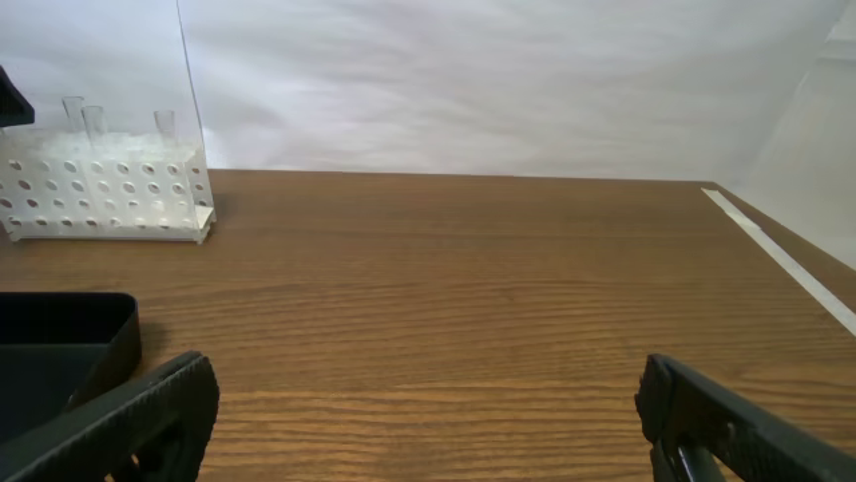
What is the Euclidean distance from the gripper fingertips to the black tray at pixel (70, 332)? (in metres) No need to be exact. 0.33 metres
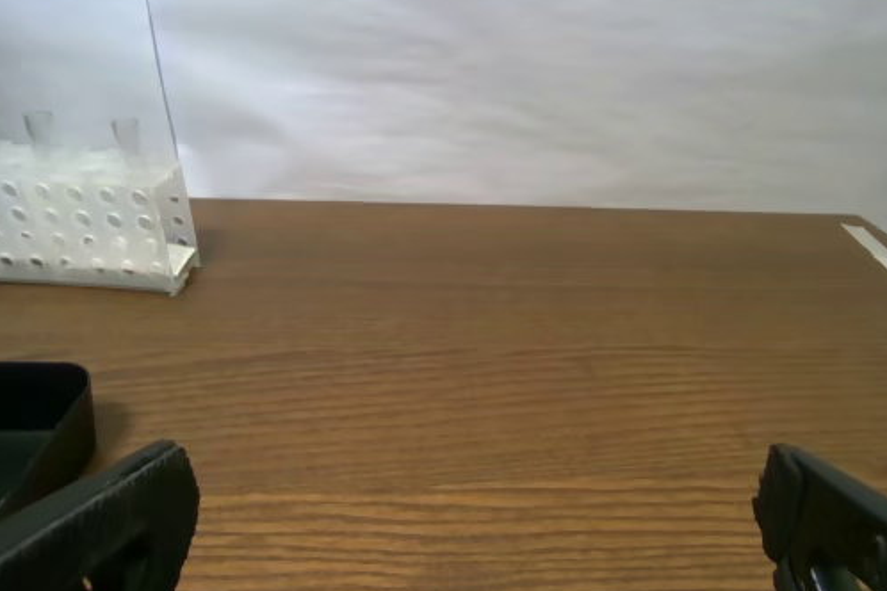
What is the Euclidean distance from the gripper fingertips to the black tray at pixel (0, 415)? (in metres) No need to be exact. 0.33 metres
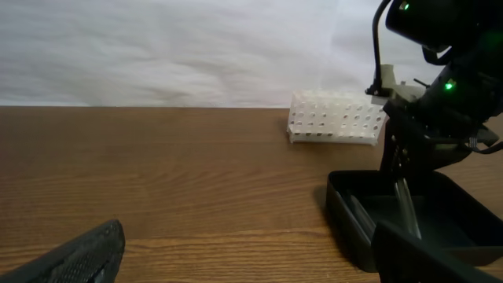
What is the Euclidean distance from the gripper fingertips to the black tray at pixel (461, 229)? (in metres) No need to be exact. 0.38 metres
